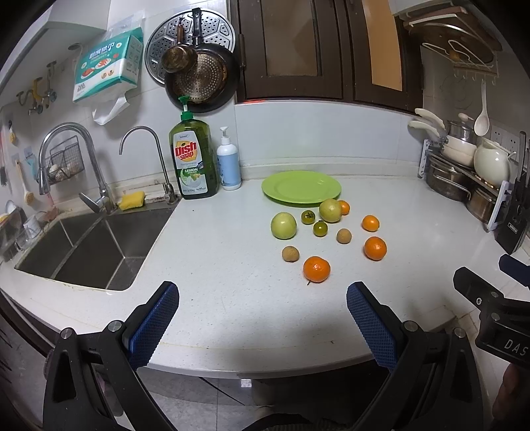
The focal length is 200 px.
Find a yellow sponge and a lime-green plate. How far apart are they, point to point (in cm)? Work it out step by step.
Yellow sponge: pixel (135, 199), depth: about 59.7 cm
Lime-green plate: pixel (291, 186), depth: about 58.3 cm
Difference across the image: about 52.2 cm
Depth difference = 59.7 - 58.3 = 1.4 cm
Total distance = sqrt(difference across the image^2 + depth difference^2) = sqrt(52.2^2 + 1.4^2) = 52.2 cm
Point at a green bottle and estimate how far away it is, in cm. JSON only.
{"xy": [190, 138], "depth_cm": 47.0}
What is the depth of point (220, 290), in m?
0.30
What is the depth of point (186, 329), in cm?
23.8
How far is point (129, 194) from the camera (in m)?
0.66
